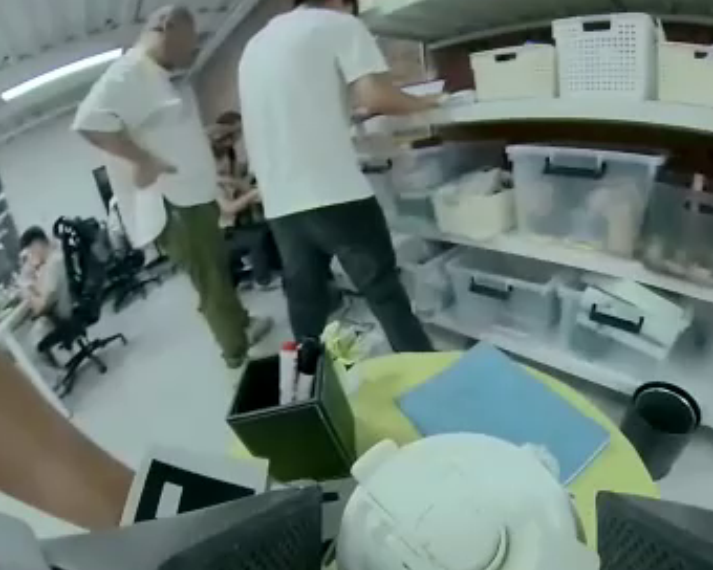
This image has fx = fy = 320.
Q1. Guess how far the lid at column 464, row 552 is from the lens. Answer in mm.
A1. Maybe 72 millimeters.

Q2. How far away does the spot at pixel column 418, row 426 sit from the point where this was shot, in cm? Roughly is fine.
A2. Estimated at 33 centimeters.

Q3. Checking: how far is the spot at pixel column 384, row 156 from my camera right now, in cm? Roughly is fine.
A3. The spot at pixel column 384, row 156 sits about 120 centimeters away.

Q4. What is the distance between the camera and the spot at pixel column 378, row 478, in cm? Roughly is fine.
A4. Roughly 10 centimeters.

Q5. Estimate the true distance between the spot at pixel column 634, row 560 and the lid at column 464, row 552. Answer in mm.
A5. Looks like 51 millimeters.

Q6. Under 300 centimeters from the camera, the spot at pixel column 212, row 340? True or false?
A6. True

